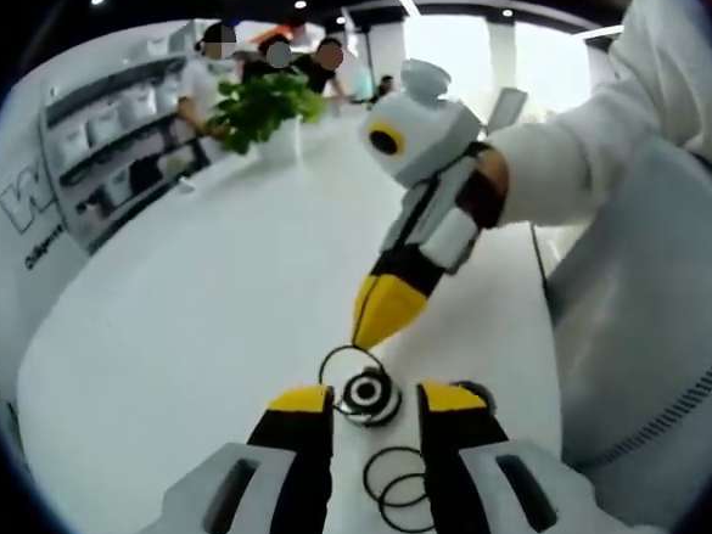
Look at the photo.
Question: Please identify which of the spot at pixel <205, 449> and the spot at pixel <218, 280> is nearest the camera.
Answer: spot at pixel <205, 449>

Question: Please identify which of the small metal wheel at <368, 395> and the spot at pixel <186, 207> is nearest the camera.
Answer: small metal wheel at <368, 395>

Question: Please identify which of the spot at pixel <460, 91> and the spot at pixel <523, 423> is nearest the camera.
Answer: spot at pixel <523, 423>

Question: Please identify which of the spot at pixel <500, 237> and the spot at pixel <239, 369> is nearest the camera.
Answer: spot at pixel <239, 369>

